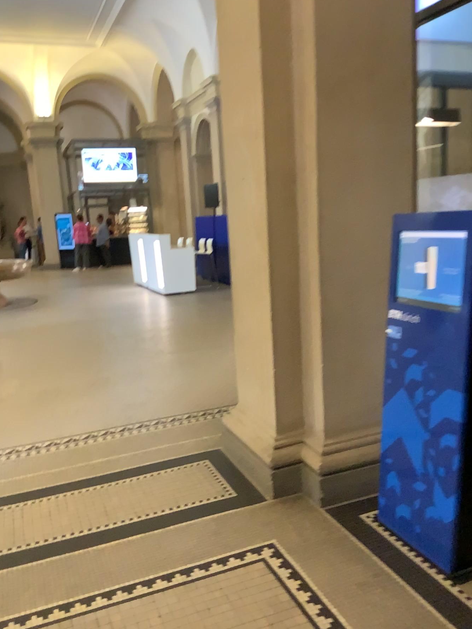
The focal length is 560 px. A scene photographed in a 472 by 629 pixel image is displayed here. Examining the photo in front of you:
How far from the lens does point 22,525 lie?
273 cm

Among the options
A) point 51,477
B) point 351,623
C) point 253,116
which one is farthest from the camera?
point 51,477

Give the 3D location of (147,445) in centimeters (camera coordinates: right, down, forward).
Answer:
(-57, 85, 361)

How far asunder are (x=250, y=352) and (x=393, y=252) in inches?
39.9

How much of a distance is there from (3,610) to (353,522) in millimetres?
1523

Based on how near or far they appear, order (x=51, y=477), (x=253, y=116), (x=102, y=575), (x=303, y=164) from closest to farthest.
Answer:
(x=102, y=575), (x=303, y=164), (x=253, y=116), (x=51, y=477)

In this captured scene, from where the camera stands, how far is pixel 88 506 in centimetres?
288

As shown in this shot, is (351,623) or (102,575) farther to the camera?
(102,575)

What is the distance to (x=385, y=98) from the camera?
8.85 ft

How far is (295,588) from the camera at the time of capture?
2161mm

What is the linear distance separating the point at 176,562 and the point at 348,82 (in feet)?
7.45

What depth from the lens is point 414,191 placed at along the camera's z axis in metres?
2.94

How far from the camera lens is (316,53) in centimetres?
253

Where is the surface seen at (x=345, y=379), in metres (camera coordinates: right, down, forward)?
(0.56, 0.33, 2.86)

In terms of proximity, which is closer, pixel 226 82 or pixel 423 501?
pixel 423 501

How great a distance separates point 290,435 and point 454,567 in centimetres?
99

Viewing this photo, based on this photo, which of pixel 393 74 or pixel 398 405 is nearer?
pixel 398 405

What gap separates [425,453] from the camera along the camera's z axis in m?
2.28

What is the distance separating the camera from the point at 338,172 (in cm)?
267

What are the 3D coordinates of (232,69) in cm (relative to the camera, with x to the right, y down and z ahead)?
(-2, -124, 287)

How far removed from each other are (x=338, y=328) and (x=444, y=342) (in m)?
0.69

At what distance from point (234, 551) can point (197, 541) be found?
193mm

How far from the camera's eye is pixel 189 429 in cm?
385
